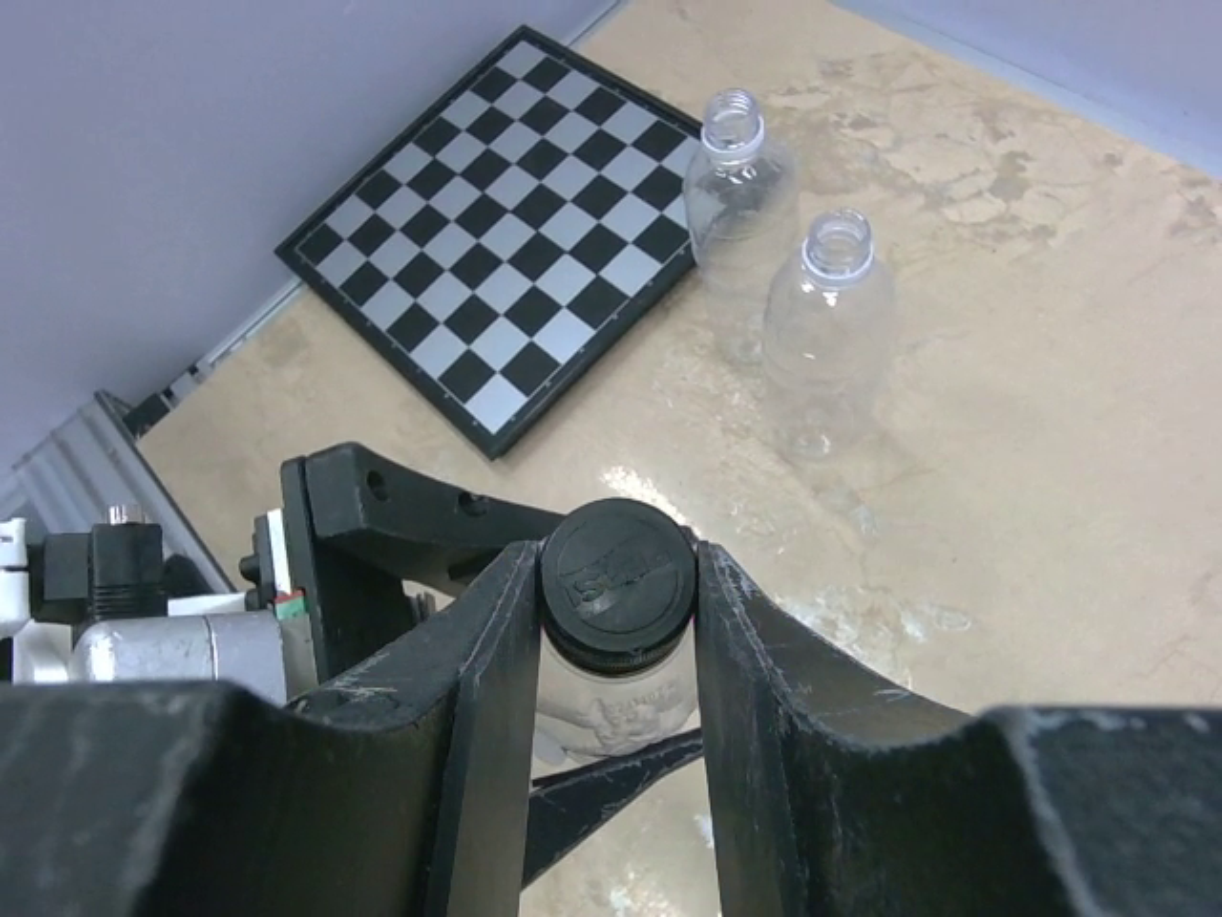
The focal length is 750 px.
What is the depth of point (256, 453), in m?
0.603
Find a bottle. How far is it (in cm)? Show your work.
Position in the image: (739, 182)
Opposite edges: (689, 228), (796, 224)
Apparent span = √((796 − 689)² + (228 − 224)²) = 107 px
Real span ≈ 6.0 cm
Depth = focal length × real span / apparent span = 750 × 6.0 / 107 = 42.1 cm
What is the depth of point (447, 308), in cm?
59.1
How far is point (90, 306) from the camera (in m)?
0.598
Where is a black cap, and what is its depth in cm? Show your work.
Position in the image: (617, 572)
Opposite edges: (618, 499), (618, 675)
Apparent span = 675 − 499 = 176 px
Real span ≈ 3.1 cm
Depth = focal length × real span / apparent span = 750 × 3.1 / 176 = 13.2 cm
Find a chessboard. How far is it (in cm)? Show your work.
Position in the image: (499, 247)
Opposite edges: (384, 357), (649, 95)
Apparent span = √((649 − 384)² + (357 − 95)²) = 373 px
Real span ≈ 31.2 cm
Depth = focal length × real span / apparent span = 750 × 31.2 / 373 = 62.7 cm
